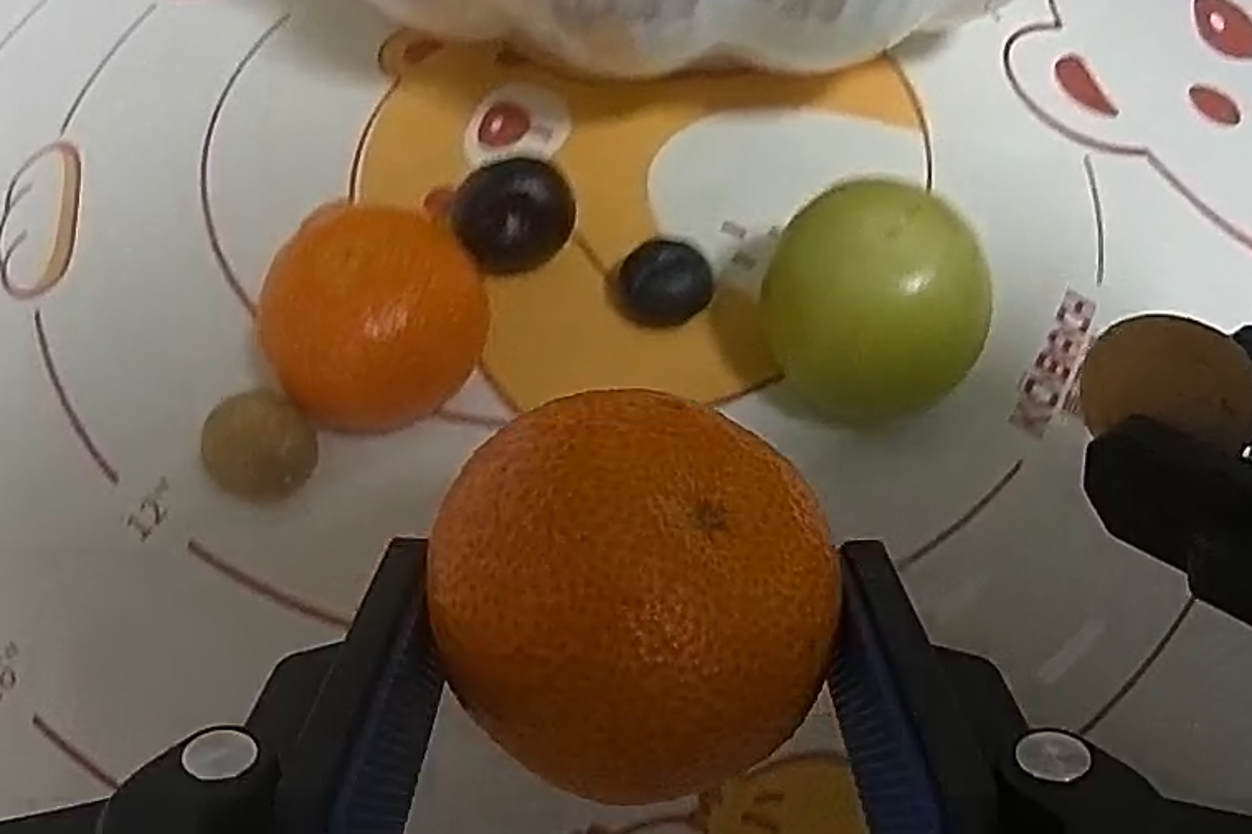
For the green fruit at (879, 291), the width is 4.6cm.
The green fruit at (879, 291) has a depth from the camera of 18.7cm.
